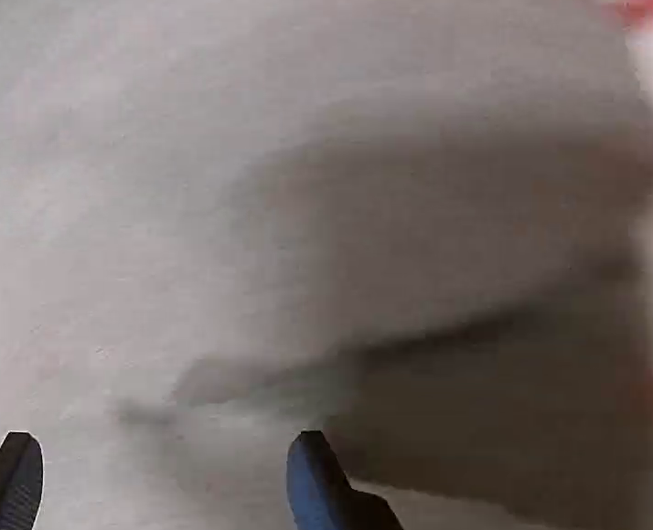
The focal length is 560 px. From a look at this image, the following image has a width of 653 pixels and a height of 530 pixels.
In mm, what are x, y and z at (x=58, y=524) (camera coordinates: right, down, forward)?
(-89, 92, 166)

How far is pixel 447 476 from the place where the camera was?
121 mm

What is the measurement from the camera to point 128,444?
0.16 m

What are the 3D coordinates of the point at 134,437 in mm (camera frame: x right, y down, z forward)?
(-56, 52, 157)

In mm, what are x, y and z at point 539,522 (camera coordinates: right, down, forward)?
(51, 55, 112)

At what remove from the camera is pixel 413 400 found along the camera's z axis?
126mm

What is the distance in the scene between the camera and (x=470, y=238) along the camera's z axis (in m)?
0.12

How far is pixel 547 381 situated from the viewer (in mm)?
115

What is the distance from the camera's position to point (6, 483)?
0.278 ft

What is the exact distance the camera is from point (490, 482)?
117mm

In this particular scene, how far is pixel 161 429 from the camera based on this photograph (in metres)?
0.15

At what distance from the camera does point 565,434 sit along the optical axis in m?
0.11
